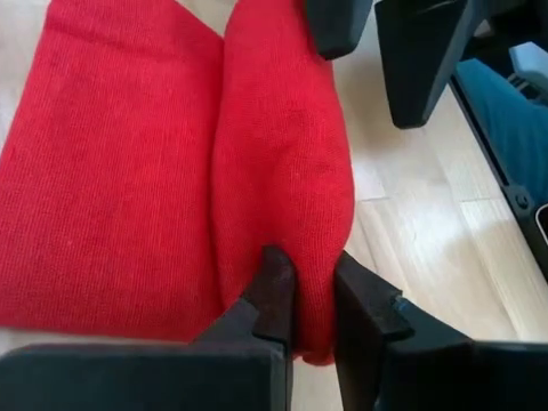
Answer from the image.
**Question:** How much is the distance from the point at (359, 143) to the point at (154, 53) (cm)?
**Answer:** 9.0cm

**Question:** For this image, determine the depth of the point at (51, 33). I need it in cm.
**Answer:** 11.8cm

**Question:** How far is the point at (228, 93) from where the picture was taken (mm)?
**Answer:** 121mm

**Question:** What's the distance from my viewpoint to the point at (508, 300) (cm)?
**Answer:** 16.8cm

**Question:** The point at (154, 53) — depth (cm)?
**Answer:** 13.1cm

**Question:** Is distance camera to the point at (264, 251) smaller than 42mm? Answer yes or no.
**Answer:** No

